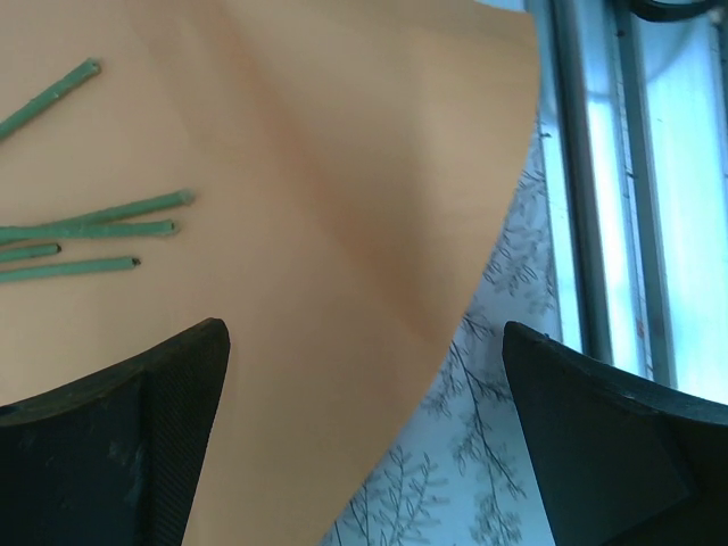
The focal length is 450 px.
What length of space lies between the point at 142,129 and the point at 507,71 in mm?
150

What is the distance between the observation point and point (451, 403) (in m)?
0.162

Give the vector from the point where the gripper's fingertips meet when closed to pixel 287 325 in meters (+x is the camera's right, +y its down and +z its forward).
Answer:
(-0.030, 0.002, 0.026)

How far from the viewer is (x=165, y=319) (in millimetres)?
188

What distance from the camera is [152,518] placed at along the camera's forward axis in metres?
0.098

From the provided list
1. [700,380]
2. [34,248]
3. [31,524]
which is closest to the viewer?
[31,524]

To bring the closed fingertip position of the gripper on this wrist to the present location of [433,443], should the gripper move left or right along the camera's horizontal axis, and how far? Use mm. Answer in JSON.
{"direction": "right", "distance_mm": 26}

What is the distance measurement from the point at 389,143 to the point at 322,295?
0.205 ft

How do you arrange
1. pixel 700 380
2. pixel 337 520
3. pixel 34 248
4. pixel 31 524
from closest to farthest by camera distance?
1. pixel 31 524
2. pixel 700 380
3. pixel 337 520
4. pixel 34 248

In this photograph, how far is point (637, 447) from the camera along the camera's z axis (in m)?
0.074

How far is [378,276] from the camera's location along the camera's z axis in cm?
16.7

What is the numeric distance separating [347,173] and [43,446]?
12.9 cm

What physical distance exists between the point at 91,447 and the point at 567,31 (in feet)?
0.598

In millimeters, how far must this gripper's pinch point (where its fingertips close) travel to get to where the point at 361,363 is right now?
25

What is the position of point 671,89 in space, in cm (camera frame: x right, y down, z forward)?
(10.3, -6.1, 14.5)

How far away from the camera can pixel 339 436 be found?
0.171 meters

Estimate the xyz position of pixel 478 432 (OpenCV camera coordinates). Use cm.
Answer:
(4.3, 5.7, 16.0)

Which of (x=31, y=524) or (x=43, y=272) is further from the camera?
(x=43, y=272)

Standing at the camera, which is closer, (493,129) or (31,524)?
(31,524)

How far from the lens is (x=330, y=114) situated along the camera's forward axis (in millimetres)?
171

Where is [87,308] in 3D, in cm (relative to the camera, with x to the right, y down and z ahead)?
(-12.2, 1.6, 19.8)

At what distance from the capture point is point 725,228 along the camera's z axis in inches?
5.58

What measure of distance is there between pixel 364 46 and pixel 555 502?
6.32 inches

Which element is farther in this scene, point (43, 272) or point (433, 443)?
point (43, 272)

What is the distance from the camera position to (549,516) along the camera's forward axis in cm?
11.2

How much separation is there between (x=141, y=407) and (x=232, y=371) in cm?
8.9

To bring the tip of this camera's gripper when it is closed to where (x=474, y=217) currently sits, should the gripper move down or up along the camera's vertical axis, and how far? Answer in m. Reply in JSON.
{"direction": "up", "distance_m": 0.039}
